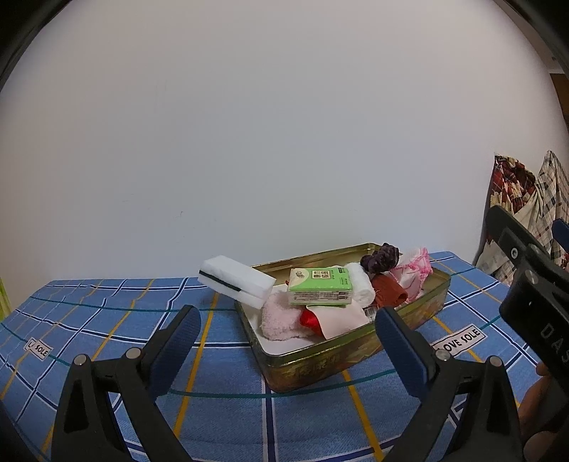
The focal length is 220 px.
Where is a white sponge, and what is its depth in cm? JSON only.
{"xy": [234, 281], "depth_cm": 27.3}
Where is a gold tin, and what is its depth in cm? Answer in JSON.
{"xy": [320, 370], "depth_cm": 17.8}
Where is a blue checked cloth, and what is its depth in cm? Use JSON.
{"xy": [106, 302], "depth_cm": 31.9}
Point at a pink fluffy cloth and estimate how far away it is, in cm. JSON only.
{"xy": [281, 319], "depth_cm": 23.9}
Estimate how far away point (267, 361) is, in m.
0.162
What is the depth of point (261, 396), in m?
0.169
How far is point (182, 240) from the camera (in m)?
0.420
